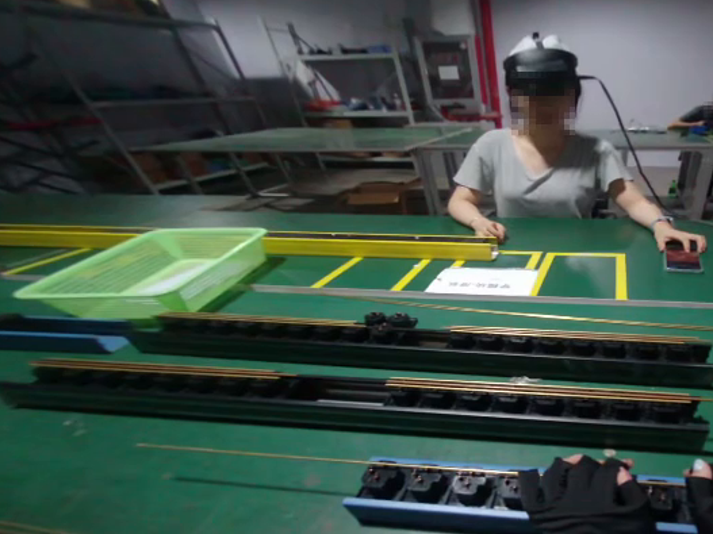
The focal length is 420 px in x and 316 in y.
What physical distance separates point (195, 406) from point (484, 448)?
381 millimetres

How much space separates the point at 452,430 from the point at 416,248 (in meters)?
0.680

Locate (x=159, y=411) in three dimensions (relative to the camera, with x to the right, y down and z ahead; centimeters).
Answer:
(-24.3, 25.8, 69.0)

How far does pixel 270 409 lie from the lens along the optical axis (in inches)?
22.77

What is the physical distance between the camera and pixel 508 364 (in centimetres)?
54.5

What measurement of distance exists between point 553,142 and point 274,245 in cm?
78.7

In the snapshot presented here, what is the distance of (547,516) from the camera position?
0.276 metres

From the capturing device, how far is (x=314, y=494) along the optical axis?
0.465m

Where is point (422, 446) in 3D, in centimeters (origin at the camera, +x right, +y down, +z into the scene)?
(5.9, 27.0, 47.1)

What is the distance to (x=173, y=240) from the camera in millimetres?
1287

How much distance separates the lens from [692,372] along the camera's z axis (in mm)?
408

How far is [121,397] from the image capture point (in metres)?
0.717

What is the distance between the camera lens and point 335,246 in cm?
113.6

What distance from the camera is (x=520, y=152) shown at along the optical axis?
1.243 meters

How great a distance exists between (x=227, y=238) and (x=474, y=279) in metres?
0.593

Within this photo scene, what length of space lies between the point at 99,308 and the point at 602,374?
3.263 feet

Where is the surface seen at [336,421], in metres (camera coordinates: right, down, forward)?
(-0.030, 0.245, 0.541)

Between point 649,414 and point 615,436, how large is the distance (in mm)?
53
